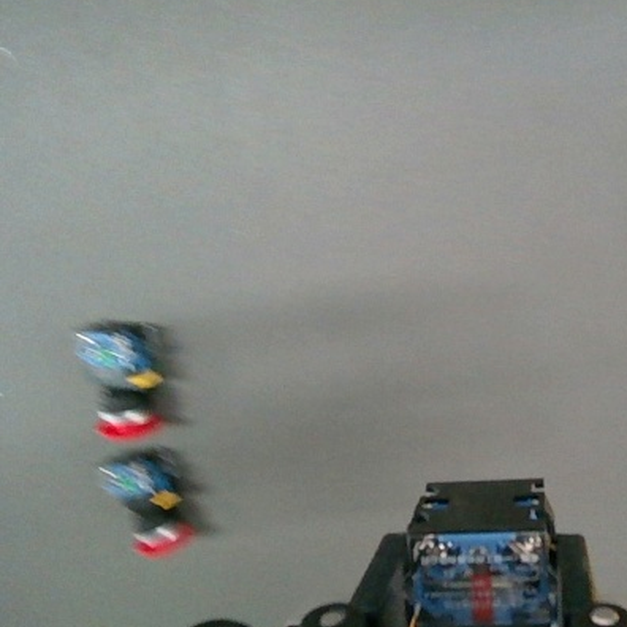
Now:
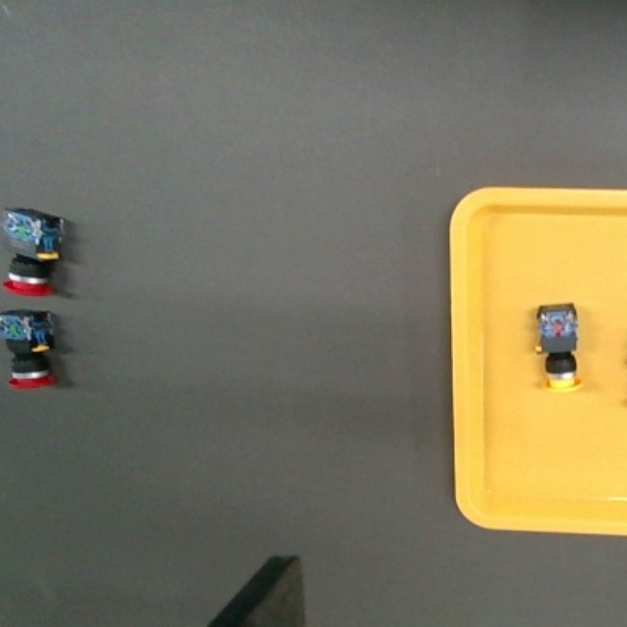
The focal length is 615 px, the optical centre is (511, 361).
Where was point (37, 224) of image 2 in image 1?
[120, 341]
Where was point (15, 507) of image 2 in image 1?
out of view
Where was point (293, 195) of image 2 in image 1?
[457, 214]
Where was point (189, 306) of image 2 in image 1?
[339, 401]
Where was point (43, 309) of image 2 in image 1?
[155, 446]
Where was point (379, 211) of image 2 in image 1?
[589, 206]
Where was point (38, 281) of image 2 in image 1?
[140, 414]
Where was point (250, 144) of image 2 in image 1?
[382, 155]
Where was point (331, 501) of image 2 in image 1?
hidden
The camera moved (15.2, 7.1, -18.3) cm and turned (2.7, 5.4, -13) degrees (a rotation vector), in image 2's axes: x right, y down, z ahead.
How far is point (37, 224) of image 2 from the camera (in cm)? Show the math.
Match in image 1: (120, 341)
Lens distortion: too large to triangulate
Estimated depth ~ 56.7 cm
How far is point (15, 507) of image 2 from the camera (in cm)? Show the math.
Match in image 1: out of view, so can't triangulate
Estimated depth ~ 69.4 cm
